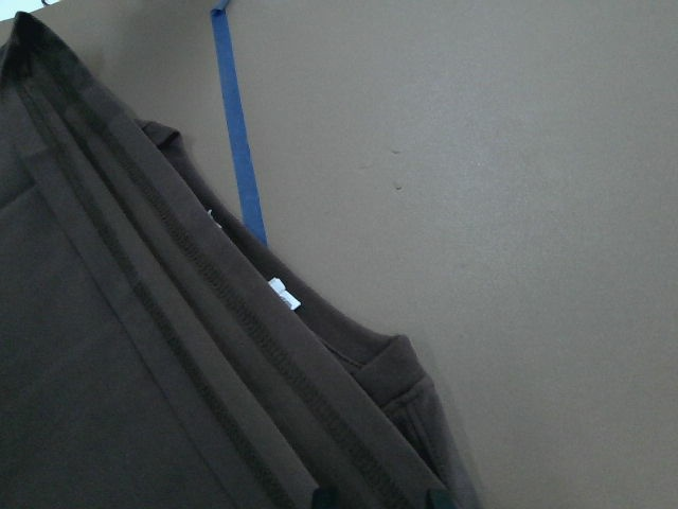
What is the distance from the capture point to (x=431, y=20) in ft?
0.928

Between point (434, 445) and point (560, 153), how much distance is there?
0.489ft

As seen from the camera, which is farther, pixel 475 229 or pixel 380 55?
pixel 380 55

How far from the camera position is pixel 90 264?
0.250m

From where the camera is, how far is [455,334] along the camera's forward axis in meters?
0.209

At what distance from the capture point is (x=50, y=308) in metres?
0.243

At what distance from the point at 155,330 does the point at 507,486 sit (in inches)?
6.48

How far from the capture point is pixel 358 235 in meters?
0.235

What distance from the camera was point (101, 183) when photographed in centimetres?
26.9

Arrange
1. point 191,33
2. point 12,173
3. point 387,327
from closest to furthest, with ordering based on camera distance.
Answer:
point 387,327 < point 12,173 < point 191,33

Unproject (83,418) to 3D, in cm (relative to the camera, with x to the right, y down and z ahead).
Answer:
(-11.4, 7.4, 21.8)

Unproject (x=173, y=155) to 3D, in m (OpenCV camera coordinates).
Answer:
(-0.092, -0.054, 0.271)

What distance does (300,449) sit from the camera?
0.650 ft

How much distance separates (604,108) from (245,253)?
19.2cm

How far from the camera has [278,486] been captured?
0.192 meters

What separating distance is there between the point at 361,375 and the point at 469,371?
0.045 m

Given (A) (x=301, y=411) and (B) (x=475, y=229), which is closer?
(A) (x=301, y=411)

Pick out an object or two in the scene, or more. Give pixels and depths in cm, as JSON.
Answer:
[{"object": "white neck tag", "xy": [284, 297], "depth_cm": 22.7}]
